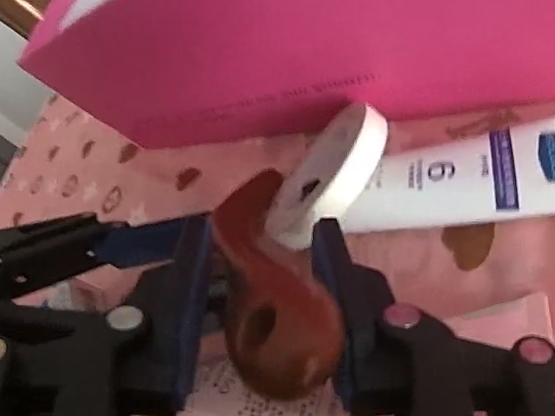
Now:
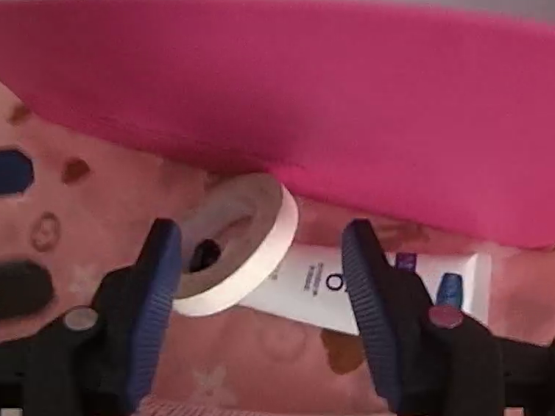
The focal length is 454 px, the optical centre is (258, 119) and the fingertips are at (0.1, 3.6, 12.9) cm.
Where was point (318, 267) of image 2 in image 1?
[417, 163]
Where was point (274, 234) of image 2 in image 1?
[362, 140]
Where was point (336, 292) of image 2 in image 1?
[439, 181]
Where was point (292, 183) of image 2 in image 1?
[377, 105]
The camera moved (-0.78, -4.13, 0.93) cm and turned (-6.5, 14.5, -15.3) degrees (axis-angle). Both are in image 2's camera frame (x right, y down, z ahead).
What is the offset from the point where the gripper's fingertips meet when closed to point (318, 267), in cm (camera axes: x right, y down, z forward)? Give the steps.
Match in image 1: (417, 163)
Lens distortion: small
Without the rotation = (417, 163) rotated by (6.5, -14.5, 15.3) degrees = (287, 134)
Shift in y = 134 - 267 = -133 px
Pixels from centre = 134 - 119 = 15 px
Depth = (focal length * move down - pixels from centre * move ahead) / shift = (454 * (-4.13) - 15 * 0.93) / (-133) = (-1875.02 - 13.95) / (-133) = -1888.97 / (-133) = 14.2 cm
Right of the camera ≈ 2.0 cm
Down from the camera ≈ 4.9 cm
From the fingertips = (right, down, depth) - fingertips = (2.0, 4.9, 14.2) - (0.1, 3.6, 12.9) = (1.9, 1.3, 1.3) cm
Between the fingers? maybe
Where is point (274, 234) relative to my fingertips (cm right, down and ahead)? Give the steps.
Match in image 1: (362, 140)
Lens distortion: small
Without the rotation = (362, 140) rotated by (6.5, -14.5, 15.3) degrees = (244, 100)
Shift in y = 100 - 234 = -134 px
Pixels from centre = 100 - 119 = -19 px
Depth = (focal length * move down - pixels from centre * move ahead) / shift = (454 * (-4.13) - (-19) * 0.93) / (-134) = (-1875.02 - (-17.67)) / (-134) = -1857.35 / (-134) = 13.9 cm
Right of the camera = (x - centre x) * depth / focal length = (274 - 258) * 13.9 / 454 = 0.5 cm
Down from the camera = (y - centre y) * depth / focal length = (234 - 119) * 13.9 / 454 = 3.5 cm
From the fingertips = (right, down, depth) - fingertips = (0.5, 3.5, 13.9) - (0.1, 3.6, 12.9) = (0.4, -0.1, 1.0) cm
Between the fingers? maybe
